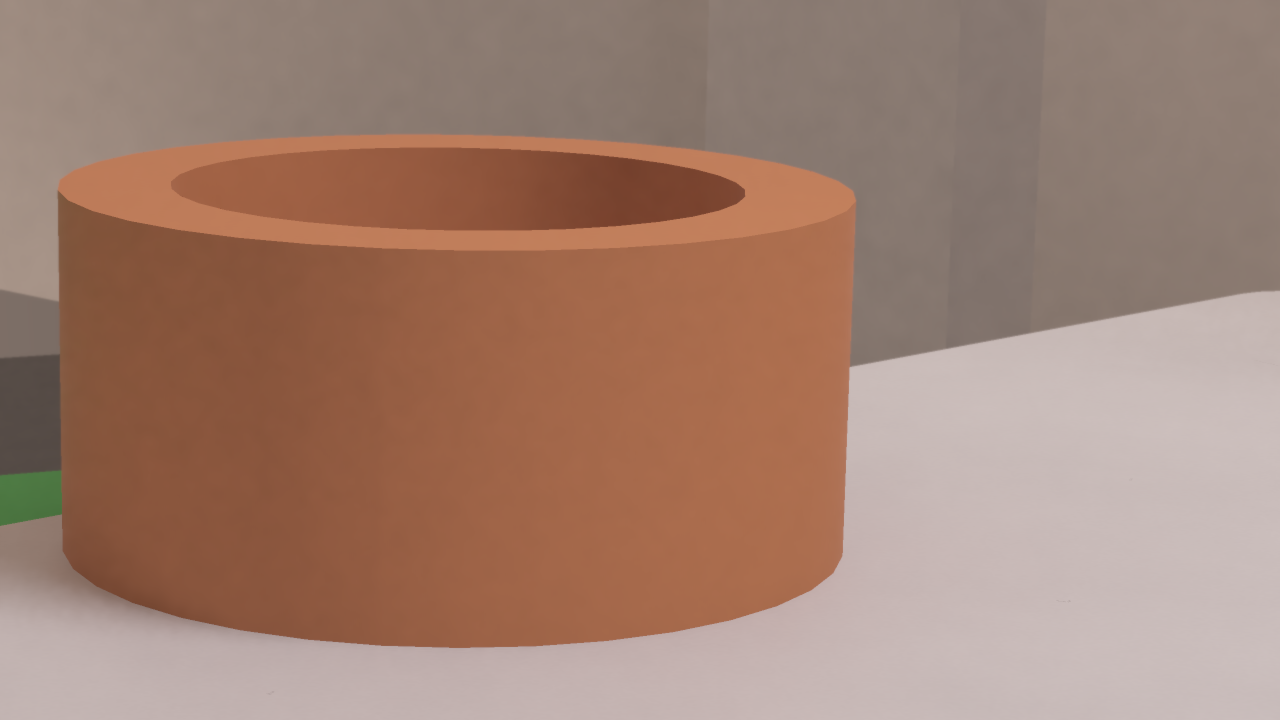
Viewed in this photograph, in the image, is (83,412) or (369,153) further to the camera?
(369,153)

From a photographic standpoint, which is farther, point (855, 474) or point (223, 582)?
point (855, 474)

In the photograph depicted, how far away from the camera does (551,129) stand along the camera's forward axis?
4.60 meters

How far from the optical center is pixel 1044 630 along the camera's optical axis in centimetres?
38.3

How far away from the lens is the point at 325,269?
36.3 cm

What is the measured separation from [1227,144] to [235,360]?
3.59 metres

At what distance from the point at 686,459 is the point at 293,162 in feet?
0.31

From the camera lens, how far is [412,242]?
36.5 cm

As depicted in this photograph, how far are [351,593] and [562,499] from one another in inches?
1.08

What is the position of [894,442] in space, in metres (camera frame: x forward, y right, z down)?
(0.484, 0.040, 0.013)

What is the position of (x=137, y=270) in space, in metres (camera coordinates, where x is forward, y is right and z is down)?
(0.376, -0.061, -0.011)

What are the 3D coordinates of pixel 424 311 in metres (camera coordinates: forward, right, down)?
(0.362, -0.025, -0.006)

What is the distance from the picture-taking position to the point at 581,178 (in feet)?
1.47

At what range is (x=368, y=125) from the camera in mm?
4845

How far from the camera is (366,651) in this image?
36.8cm

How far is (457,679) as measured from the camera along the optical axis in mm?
358

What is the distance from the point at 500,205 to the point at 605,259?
0.09m

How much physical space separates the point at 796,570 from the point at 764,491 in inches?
0.57

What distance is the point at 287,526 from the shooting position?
1.215ft

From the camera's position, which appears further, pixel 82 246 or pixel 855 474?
pixel 855 474

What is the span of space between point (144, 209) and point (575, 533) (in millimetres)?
68
